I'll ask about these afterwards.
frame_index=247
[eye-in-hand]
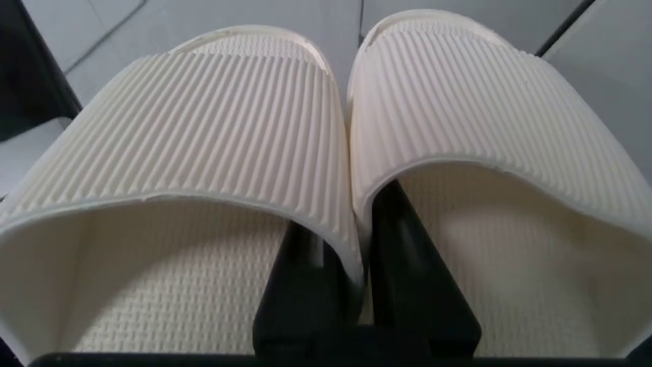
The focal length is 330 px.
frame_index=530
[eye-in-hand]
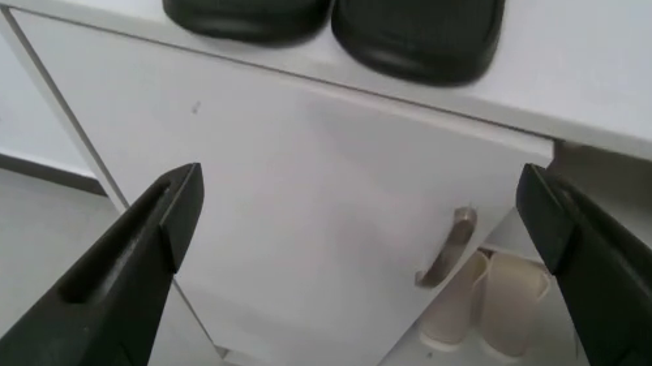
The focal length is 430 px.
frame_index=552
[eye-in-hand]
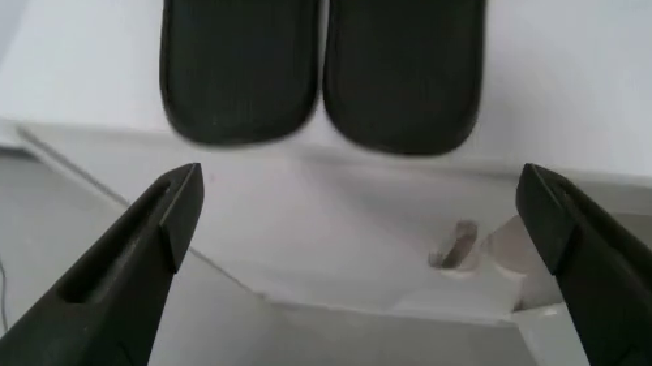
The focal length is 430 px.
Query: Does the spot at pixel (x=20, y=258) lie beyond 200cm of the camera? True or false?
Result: false
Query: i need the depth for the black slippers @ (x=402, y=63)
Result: 22.0cm
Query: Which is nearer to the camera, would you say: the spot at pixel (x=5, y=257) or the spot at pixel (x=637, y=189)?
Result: the spot at pixel (x=637, y=189)
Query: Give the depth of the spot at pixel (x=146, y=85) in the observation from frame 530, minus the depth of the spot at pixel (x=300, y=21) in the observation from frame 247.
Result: -22.2cm
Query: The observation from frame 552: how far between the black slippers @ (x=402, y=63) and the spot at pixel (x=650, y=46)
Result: 14.2cm
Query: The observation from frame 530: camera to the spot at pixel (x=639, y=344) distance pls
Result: 7.5cm
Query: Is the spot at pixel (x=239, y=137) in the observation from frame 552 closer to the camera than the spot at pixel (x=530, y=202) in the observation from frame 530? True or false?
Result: false
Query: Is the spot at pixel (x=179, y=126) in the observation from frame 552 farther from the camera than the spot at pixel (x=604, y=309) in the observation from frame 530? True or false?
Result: true
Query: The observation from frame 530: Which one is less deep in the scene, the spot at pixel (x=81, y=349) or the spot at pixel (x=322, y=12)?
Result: the spot at pixel (x=81, y=349)
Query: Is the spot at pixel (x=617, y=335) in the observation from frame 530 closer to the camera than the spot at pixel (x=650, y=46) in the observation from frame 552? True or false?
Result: true
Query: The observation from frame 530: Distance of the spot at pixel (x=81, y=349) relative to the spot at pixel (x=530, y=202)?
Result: 11.5cm
